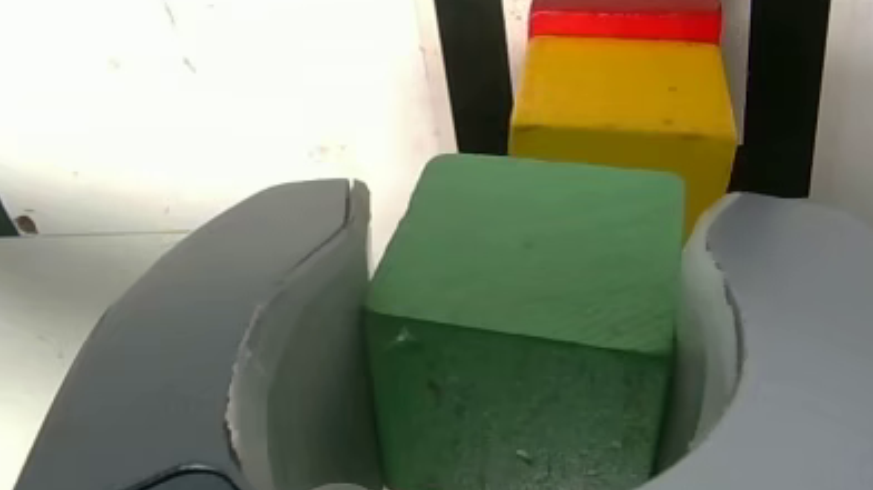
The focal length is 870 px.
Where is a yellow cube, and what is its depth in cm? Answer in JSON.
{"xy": [638, 103], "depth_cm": 16.5}
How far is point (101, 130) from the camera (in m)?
0.28
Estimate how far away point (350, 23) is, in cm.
24.3
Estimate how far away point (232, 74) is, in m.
0.26
